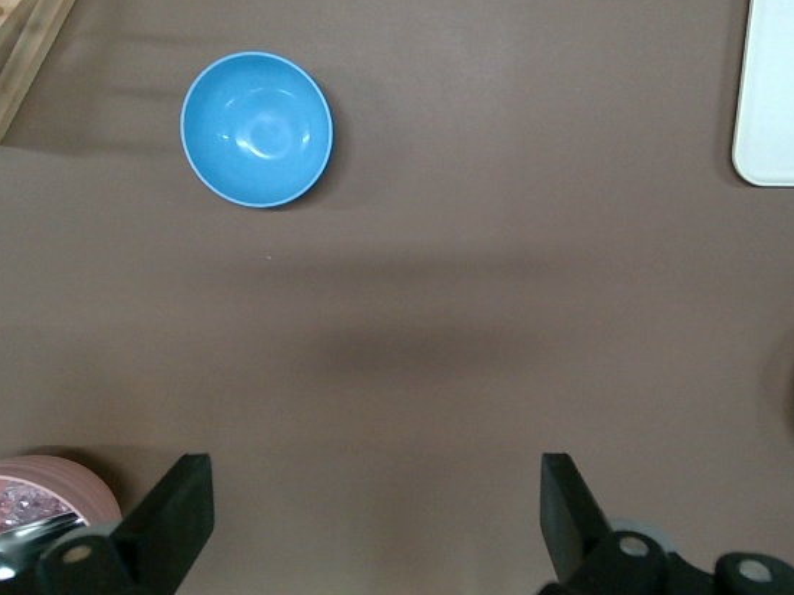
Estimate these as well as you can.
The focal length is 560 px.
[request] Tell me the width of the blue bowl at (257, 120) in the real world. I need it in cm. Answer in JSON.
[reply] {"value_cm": 13.3}
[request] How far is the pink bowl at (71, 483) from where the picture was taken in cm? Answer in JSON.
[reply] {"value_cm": 55.4}
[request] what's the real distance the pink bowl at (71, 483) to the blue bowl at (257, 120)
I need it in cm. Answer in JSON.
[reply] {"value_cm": 40.7}
